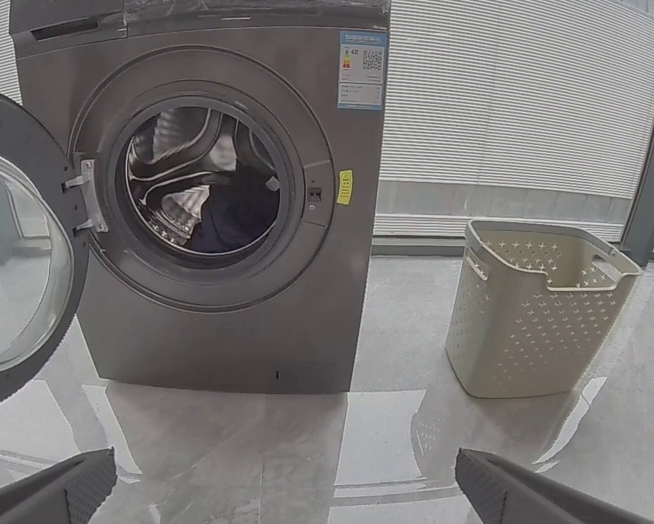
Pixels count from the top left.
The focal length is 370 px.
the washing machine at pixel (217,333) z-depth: 68.7 cm
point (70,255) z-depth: 50.6 cm
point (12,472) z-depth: 49.4 cm
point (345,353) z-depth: 73.3 cm
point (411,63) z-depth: 114.0 cm
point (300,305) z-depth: 66.8 cm
